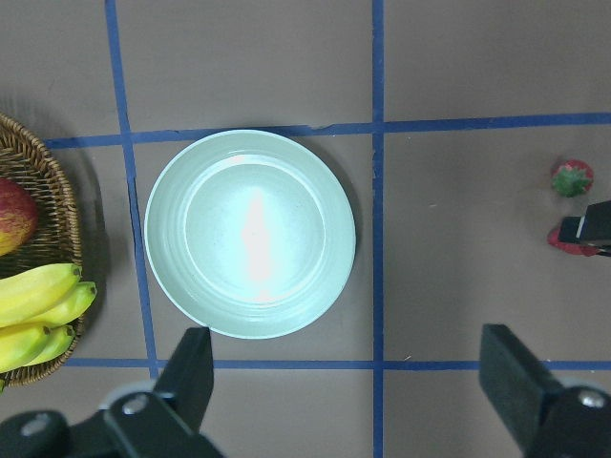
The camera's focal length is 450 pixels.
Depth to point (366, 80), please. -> About 0.398 meters.
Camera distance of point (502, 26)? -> About 0.379 meters.
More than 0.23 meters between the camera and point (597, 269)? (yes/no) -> Yes.
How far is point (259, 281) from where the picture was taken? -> About 0.438 meters.
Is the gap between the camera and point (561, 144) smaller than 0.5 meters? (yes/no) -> Yes.
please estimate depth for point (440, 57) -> About 0.389 meters.
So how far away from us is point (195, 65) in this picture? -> About 0.408 meters.
